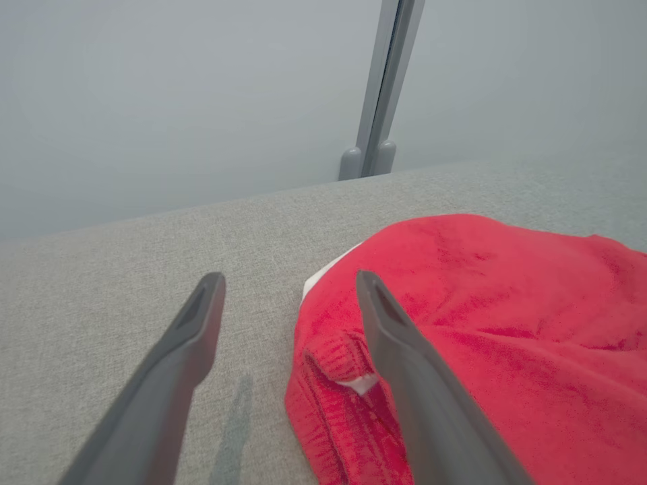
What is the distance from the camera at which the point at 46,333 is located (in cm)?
16.4

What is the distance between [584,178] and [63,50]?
0.57 metres

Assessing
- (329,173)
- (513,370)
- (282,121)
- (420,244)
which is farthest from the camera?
(329,173)

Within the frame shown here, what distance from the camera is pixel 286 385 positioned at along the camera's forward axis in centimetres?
15.7

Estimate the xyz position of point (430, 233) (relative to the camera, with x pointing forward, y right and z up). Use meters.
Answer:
(0.198, 0.062, 0.005)

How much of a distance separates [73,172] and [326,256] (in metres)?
0.41

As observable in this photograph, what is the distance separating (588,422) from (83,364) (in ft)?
0.74

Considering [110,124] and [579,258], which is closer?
[579,258]

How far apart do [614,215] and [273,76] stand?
40.8cm

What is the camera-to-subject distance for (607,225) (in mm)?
284

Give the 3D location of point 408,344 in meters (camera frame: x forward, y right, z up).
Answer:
(0.076, 0.019, -0.023)

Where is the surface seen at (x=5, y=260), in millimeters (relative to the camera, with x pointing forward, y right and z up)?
(203, -217, -12)

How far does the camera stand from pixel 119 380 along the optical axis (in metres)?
0.15

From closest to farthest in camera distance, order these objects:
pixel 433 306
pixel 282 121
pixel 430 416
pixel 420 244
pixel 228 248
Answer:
pixel 430 416 < pixel 433 306 < pixel 420 244 < pixel 228 248 < pixel 282 121

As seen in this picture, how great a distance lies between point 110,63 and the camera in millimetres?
371

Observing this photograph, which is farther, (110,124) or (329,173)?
(329,173)

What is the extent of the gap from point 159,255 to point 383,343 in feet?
0.60

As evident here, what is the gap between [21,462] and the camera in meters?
0.12

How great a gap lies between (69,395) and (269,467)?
101 mm

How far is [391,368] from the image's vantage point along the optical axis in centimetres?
7.7

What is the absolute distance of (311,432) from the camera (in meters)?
0.13

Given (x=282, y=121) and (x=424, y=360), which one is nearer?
(x=424, y=360)

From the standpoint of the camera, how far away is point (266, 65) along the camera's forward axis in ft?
1.44
